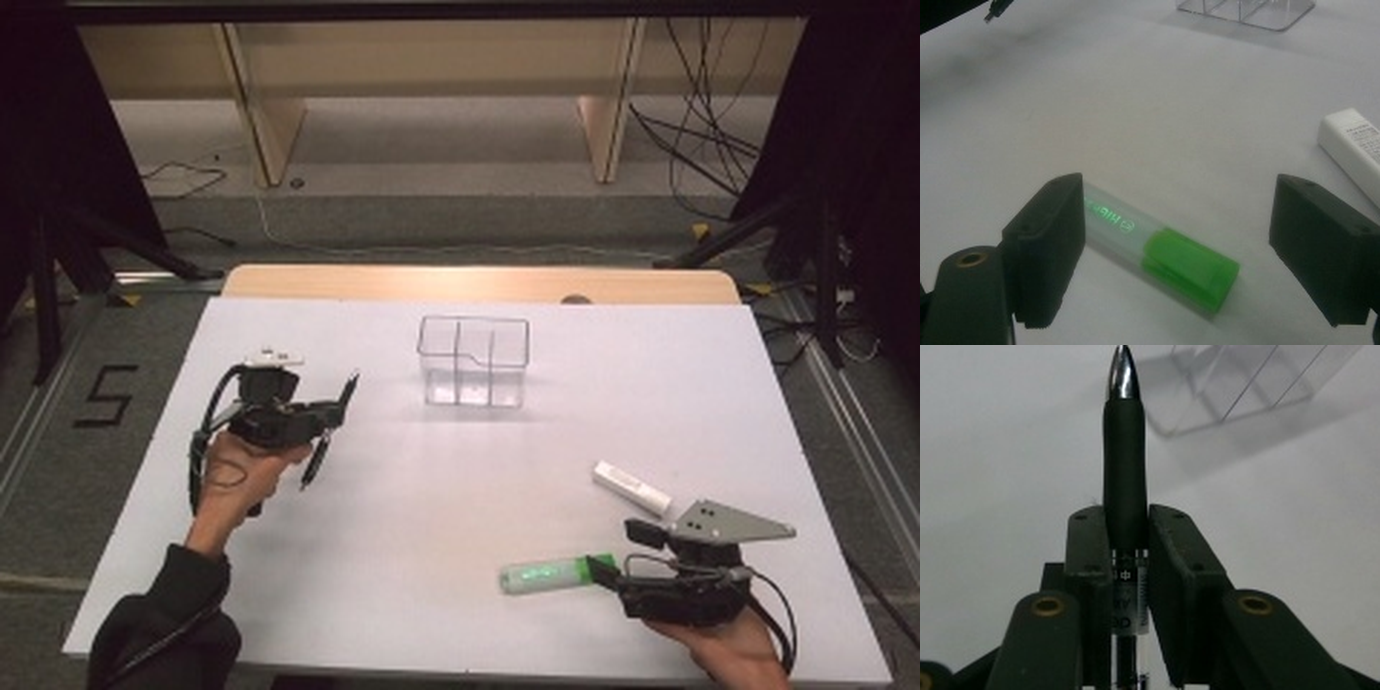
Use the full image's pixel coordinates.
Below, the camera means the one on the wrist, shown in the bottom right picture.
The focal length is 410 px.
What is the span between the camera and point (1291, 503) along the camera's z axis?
0.240m

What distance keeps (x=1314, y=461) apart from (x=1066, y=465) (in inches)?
5.98

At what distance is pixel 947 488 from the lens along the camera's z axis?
0.581ft

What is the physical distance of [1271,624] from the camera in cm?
6.5

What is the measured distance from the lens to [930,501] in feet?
0.563

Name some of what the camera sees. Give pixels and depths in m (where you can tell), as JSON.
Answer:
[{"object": "clear divided box", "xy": [1259, 349]}, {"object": "pen", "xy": [1125, 463], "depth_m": 0.092}]

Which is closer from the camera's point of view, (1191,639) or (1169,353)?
(1191,639)

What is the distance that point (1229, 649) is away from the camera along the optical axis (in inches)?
2.57

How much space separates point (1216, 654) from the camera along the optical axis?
7.3cm

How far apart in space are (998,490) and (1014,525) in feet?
0.066

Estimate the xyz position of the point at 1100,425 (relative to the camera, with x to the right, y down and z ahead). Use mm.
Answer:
(-28, -50, 224)

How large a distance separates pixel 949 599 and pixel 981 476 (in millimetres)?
60

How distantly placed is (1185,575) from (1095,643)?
20 mm

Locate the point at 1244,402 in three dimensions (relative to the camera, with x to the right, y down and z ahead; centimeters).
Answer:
(5.3, -6.5, 24.3)

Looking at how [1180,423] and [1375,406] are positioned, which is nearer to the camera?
[1180,423]

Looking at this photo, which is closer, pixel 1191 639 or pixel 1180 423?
pixel 1191 639

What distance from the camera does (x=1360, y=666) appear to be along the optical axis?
204 millimetres

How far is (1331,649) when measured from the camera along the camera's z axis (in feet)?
0.668
